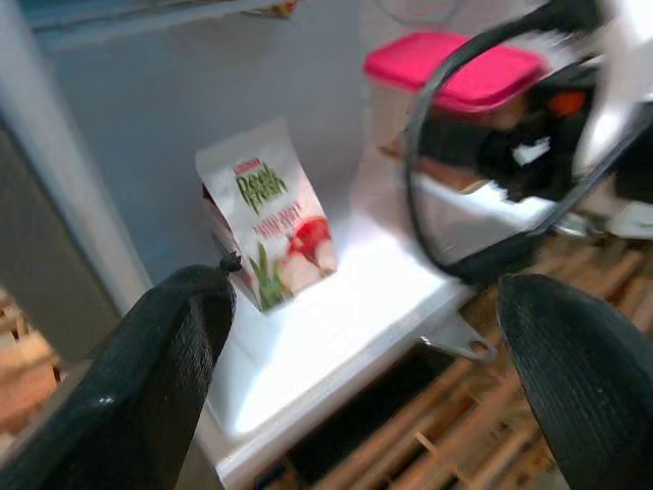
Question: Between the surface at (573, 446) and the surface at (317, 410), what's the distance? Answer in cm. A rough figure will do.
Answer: Roughly 20 cm

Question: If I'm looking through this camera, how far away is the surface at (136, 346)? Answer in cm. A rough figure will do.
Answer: Roughly 6 cm

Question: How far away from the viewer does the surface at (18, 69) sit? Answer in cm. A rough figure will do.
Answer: Roughly 10 cm

